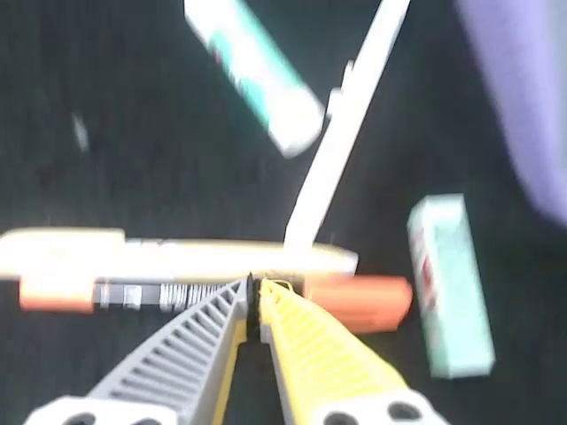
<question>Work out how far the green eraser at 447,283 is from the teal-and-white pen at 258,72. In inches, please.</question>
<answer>4.6 inches</answer>
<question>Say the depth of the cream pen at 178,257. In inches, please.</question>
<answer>5.8 inches</answer>
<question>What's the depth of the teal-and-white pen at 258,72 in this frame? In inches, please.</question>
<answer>6.9 inches</answer>
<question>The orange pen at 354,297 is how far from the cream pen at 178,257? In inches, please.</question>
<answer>2.6 inches</answer>
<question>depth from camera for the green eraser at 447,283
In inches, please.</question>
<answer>6.0 inches</answer>
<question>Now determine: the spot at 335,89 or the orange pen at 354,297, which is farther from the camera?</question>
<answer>the spot at 335,89</answer>
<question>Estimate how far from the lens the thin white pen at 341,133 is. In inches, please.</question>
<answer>7.0 inches</answer>
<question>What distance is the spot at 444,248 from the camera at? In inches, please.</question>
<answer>6.1 inches</answer>
